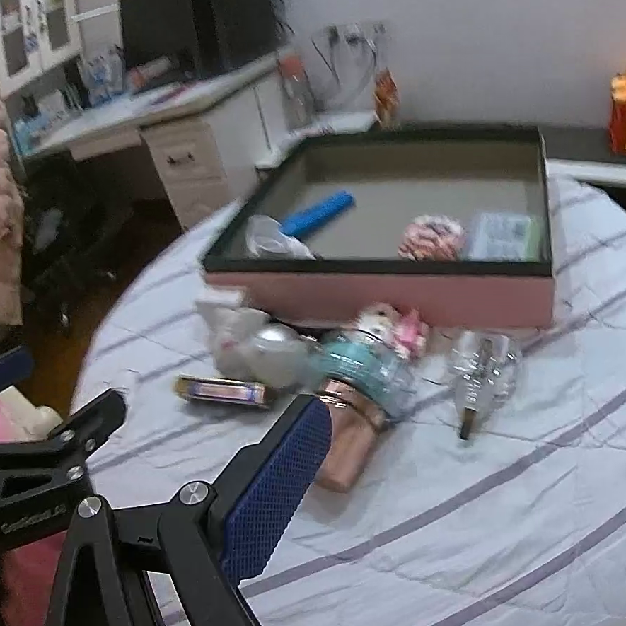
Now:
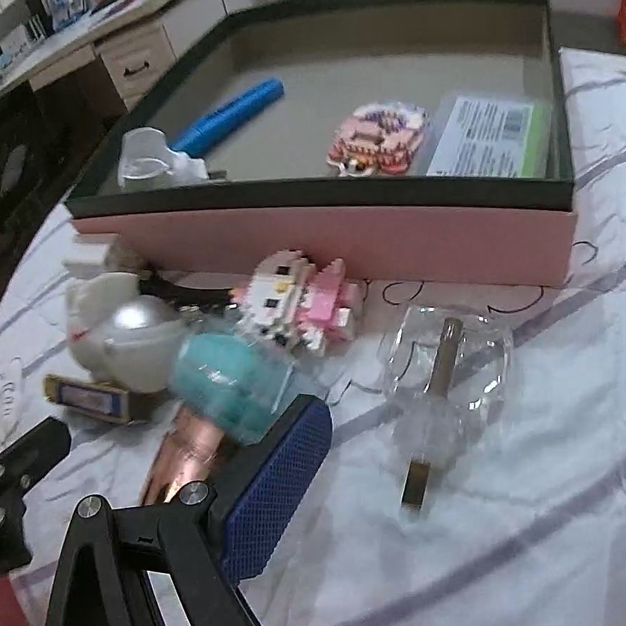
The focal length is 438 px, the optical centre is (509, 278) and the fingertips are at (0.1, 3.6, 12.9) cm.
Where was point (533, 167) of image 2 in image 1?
[532, 255]
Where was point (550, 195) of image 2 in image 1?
[541, 269]
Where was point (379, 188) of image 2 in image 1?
[436, 266]
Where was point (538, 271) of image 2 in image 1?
[534, 316]
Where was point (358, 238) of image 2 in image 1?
[424, 297]
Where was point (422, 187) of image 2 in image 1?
[463, 266]
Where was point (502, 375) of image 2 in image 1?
[515, 372]
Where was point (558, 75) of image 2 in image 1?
[546, 198]
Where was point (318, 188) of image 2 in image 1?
[397, 265]
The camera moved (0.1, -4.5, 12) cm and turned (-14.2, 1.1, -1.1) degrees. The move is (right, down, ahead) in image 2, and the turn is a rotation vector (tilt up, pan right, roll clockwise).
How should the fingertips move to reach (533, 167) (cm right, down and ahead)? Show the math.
Match in image 1: (532, 255)
Lens distortion: too large to triangulate
Estimated depth: about 18.0 cm
Right of the camera = (x - centre x) * depth / focal length = (533 - 509) * 18.0 / 438 = 1.0 cm
Down from the camera = (y - centre y) * depth / focal length = (167 - 278) * 18.0 / 438 = -4.6 cm
From the fingertips = (right, down, depth) - fingertips = (1.0, -4.6, 18.0) - (0.1, 3.6, 12.9) = (0.9, -8.2, 5.1) cm
Would the fingertips close on that exact spot? no
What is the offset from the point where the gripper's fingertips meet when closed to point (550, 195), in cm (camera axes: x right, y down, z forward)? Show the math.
Match in image 1: (541, 269)
Lens distortion: small
Corrected for the turn = (541, 269) rotated by (14.2, -1.1, 1.1) degrees = (535, 158)
Parallax in y = 158 - 195 = -37 px
Pixels from centre = 158 - 278 = -120 px
Depth = (focal length * move down - pixels from centre * move ahead) / parallax = (438 * (-4.5) - (-120) * 12) / (-37) = (-1971 - (-1440)) / (-37) = -531 / (-37) = 14.4 cm
Right of the camera = (x - centre x) * depth / focal length = (550 - 509) * 14.4 / 438 = 1.3 cm
Down from the camera = (y - centre y) * depth / focal length = (195 - 278) * 14.4 / 438 = -2.7 cm
From the fingertips = (right, down, depth) - fingertips = (1.3, -2.7, 14.4) - (0.1, 3.6, 12.9) = (1.2, -6.3, 1.5) cm
Would the fingertips close on that exact spot? no
